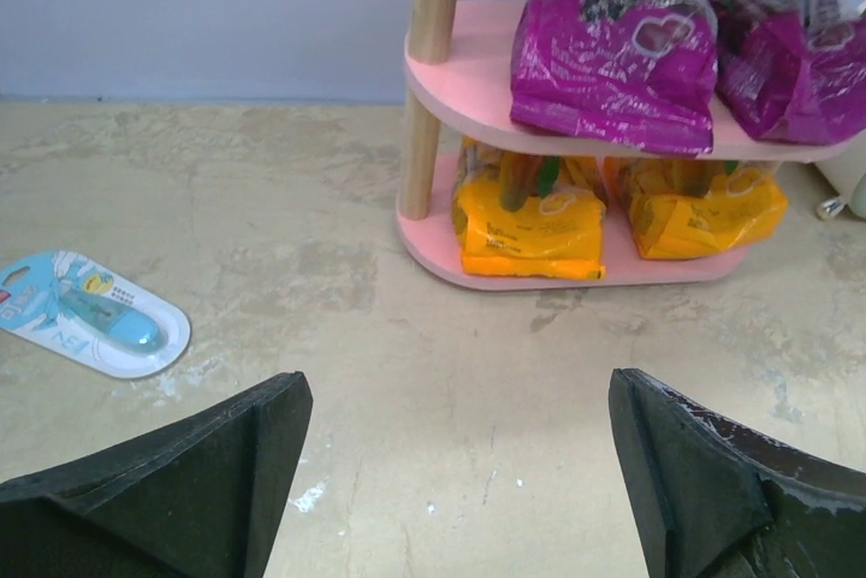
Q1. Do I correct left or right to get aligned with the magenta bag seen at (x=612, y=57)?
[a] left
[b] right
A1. [b] right

